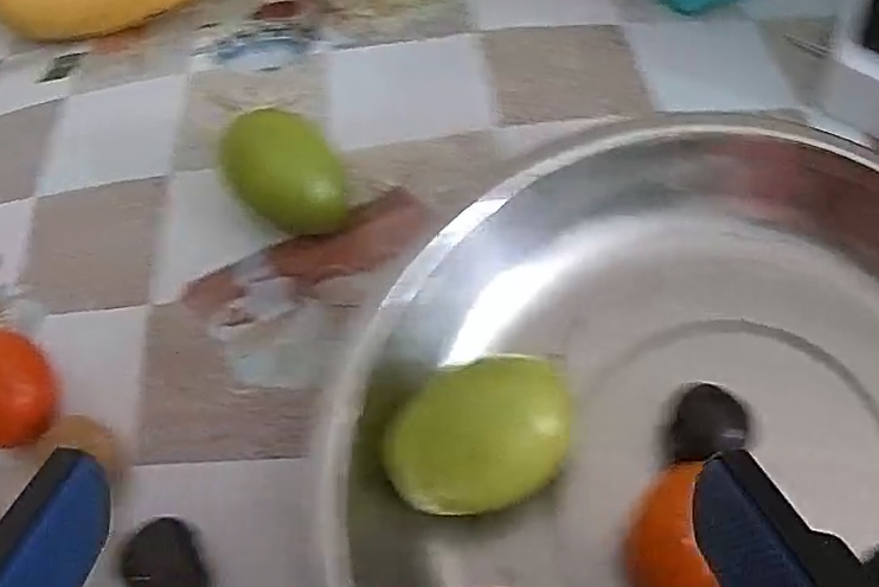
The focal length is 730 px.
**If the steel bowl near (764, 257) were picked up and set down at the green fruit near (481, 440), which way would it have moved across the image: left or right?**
Left.

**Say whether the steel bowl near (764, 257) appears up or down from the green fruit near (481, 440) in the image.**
Up.

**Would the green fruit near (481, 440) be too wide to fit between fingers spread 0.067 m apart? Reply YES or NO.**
NO.

